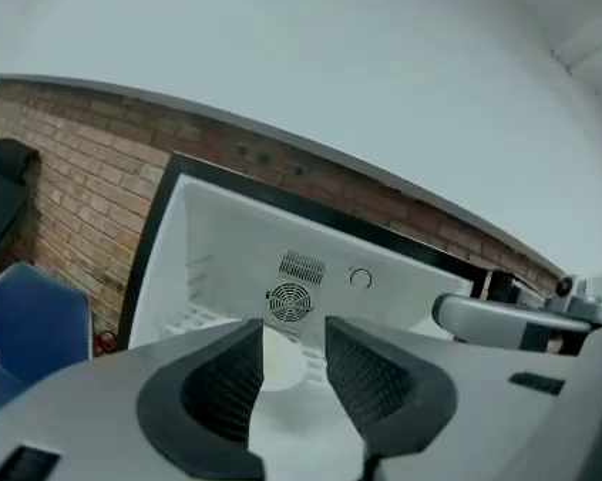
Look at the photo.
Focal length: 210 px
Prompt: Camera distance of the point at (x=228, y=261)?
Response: 42.2 centimetres

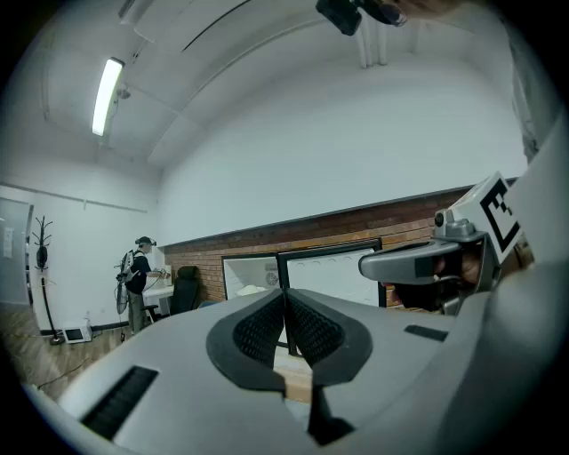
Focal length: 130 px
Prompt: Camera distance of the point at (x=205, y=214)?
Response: 130.3 centimetres

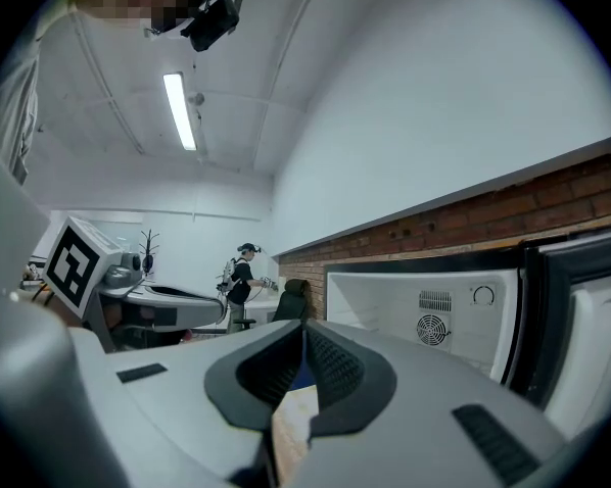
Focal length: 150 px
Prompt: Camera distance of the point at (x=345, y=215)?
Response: 83.0 centimetres

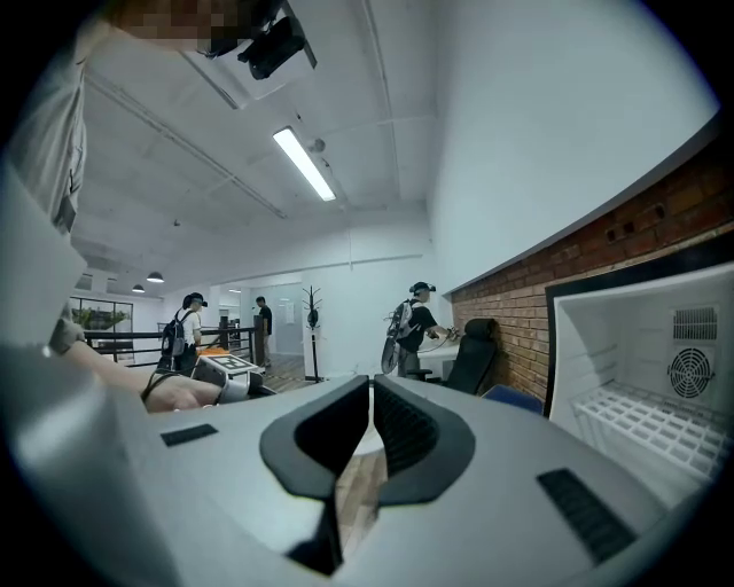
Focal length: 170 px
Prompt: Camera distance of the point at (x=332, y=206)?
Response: 316.9 centimetres

